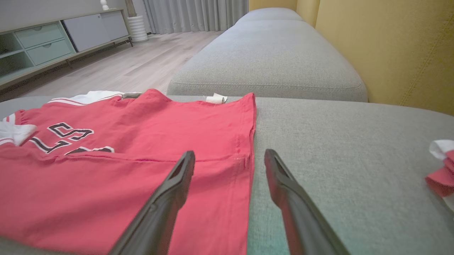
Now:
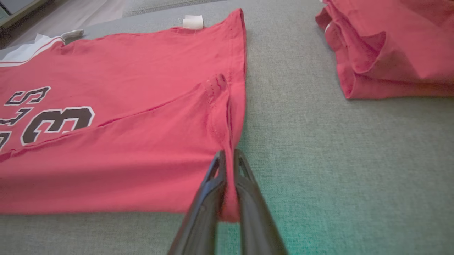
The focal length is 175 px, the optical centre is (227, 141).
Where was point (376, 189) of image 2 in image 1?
out of view
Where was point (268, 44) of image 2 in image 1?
[364, 211]
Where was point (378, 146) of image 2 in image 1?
out of view
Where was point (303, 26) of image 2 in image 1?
[407, 181]
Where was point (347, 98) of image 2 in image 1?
out of view
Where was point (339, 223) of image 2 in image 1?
out of view
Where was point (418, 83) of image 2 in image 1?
out of view
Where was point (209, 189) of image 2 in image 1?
on the gripper
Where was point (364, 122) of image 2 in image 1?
out of view
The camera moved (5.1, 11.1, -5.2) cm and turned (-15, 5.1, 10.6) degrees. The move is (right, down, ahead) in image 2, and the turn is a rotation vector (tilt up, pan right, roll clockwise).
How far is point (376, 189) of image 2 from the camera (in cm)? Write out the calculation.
Same point in image 1: out of view, so can't triangulate
Estimated depth ≈ 10.4 cm
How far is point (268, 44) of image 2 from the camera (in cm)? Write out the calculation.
Same point in image 1: (364, 211)
Lens distortion: small
Corrected for the turn = (364, 211) rotated by (15, -5.1, -10.6) degrees = (340, 138)
Shift in y = 138 - 44 = 94 px
Pixels from centre = 138 - 141 = -3 px
Depth = (focal length · move down - pixels from centre · move ahead) / shift = (175 · 11.1 - (-3) · (-5.2)) / 94 = (1942.5 - 15.6) / 94 = 1926.9 / 94 = 20.5 cm
